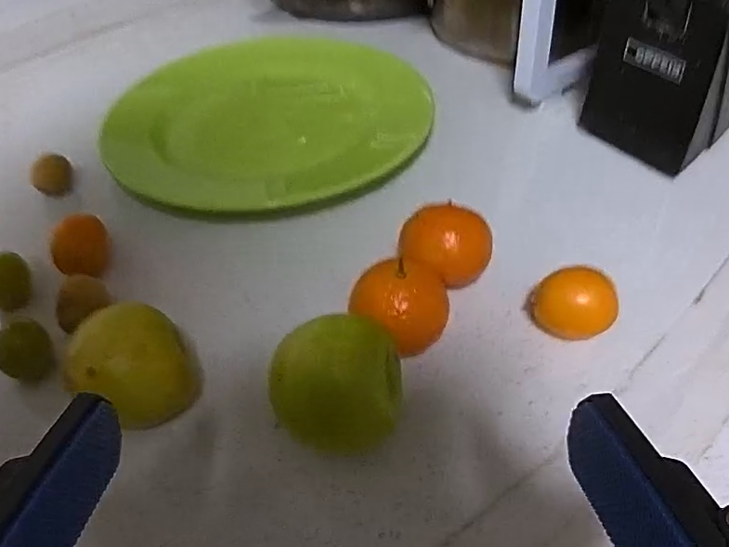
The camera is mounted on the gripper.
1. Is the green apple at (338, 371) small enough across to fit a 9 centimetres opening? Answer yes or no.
yes
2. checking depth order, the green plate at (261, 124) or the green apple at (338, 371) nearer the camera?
the green apple
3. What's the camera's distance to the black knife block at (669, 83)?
30.5 centimetres
